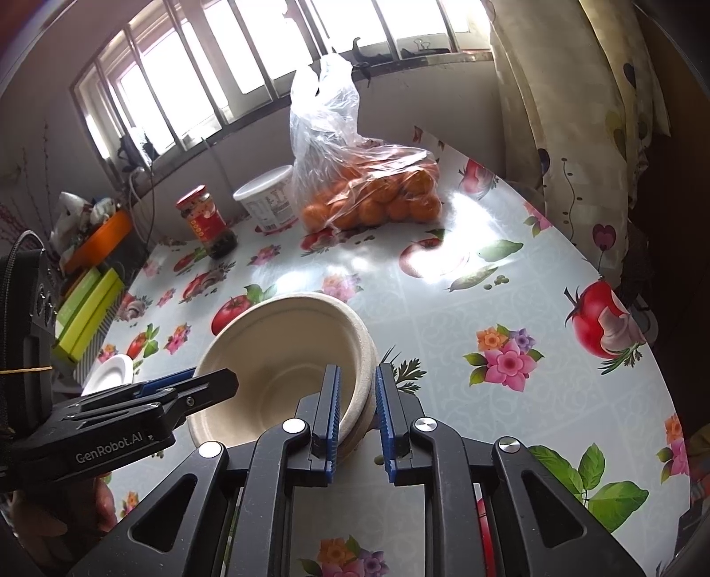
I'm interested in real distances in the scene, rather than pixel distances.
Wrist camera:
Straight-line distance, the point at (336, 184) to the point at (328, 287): 15.7 centimeters.
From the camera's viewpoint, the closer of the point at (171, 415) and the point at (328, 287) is the point at (171, 415).
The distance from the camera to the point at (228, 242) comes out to 46.8 centimeters.
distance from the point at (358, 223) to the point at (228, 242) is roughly 26.8 centimeters
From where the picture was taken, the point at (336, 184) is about 35.2 centimeters away.
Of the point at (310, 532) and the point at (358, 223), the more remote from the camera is the point at (358, 223).
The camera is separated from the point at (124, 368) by 30.9 centimeters.
